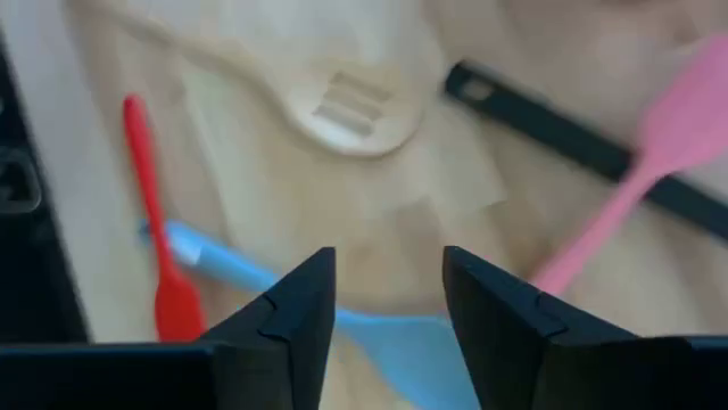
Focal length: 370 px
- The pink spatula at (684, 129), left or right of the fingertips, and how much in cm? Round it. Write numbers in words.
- right fifteen centimetres
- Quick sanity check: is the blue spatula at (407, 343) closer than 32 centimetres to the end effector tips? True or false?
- true
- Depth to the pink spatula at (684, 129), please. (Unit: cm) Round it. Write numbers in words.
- eighteen centimetres
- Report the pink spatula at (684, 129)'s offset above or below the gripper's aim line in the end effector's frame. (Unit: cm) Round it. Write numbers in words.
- up three centimetres
